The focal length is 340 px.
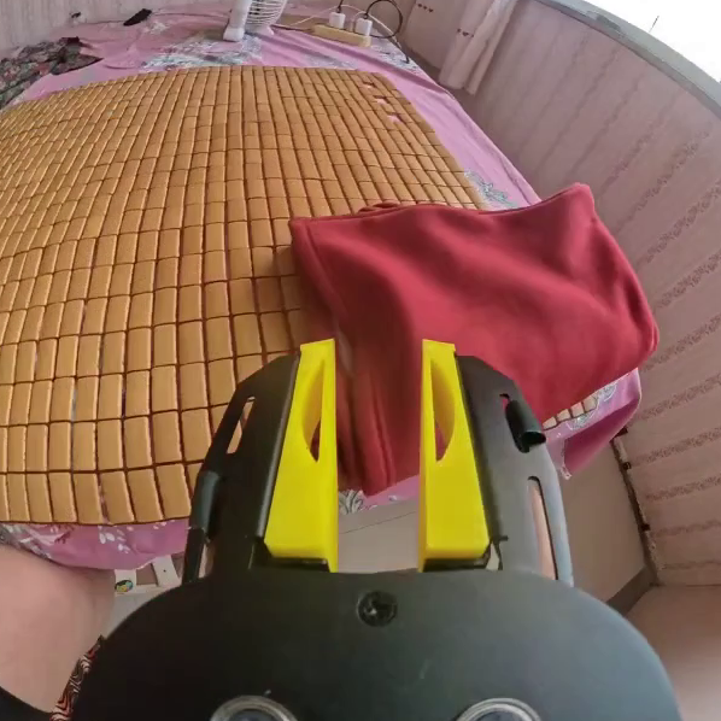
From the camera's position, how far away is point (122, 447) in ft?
0.713

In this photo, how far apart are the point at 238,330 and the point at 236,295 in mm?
36

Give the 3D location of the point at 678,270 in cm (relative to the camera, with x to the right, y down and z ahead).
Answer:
(97.2, -26.3, 72.3)

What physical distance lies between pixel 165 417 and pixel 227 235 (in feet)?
0.634

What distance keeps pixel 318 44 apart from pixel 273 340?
0.930m

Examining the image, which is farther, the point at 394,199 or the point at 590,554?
the point at 590,554

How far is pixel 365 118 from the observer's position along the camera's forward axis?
489 millimetres

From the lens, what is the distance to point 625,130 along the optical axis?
71.2 cm

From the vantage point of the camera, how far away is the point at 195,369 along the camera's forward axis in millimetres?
256

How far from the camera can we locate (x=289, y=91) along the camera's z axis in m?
0.493

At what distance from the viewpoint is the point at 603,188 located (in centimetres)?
86.8

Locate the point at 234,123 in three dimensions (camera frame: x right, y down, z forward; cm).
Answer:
(-19.6, -35.4, 41.5)

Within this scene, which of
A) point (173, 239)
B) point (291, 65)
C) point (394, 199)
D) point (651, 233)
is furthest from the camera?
point (651, 233)

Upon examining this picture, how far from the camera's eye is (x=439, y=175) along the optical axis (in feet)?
1.480

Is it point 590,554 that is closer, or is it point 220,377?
point 220,377

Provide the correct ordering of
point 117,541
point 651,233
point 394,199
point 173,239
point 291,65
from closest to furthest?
point 117,541 < point 173,239 < point 394,199 < point 291,65 < point 651,233

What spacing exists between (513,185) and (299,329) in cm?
47.2

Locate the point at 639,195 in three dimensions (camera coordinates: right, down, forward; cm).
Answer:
(88.5, -51.5, 76.1)

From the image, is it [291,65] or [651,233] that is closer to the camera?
[291,65]

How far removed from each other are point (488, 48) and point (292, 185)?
137.5 cm

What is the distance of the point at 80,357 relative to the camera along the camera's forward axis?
235 mm

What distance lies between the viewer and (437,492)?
6.8cm

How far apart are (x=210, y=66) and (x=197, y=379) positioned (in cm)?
70.8
